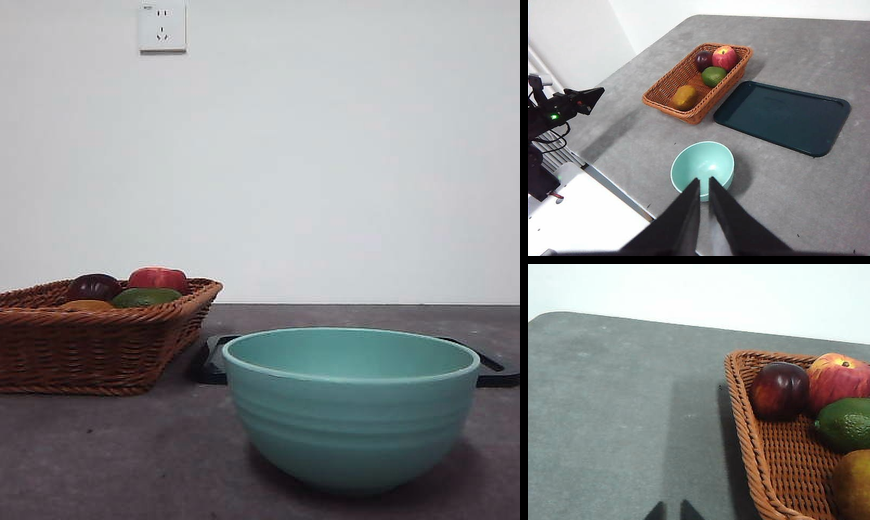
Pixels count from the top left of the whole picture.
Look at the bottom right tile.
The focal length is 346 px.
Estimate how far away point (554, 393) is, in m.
0.417
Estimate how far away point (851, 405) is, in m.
0.334
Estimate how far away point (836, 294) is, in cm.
66.7
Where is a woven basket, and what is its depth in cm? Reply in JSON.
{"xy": [760, 466], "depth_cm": 23.7}
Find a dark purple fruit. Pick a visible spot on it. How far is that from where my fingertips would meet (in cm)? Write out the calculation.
Where the fingertips would meet: pixel (676, 511), depth ≈ 12.3 cm
Dark purple fruit: pixel (780, 390), depth ≈ 36.1 cm
Forward = object depth - fingertip depth = 36.1 - 12.3 = 23.8 cm
Right of the fingertips ≈ 10.9 cm
Down from the fingertips ≈ -6.9 cm
Distance = √(forward² + right² + down²) = √(23.8² + 10.9² + (-6.9)²) = 27.1 cm
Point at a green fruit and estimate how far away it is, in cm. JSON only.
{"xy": [859, 422], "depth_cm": 32.4}
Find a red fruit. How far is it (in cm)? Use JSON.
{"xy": [838, 378], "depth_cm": 36.2}
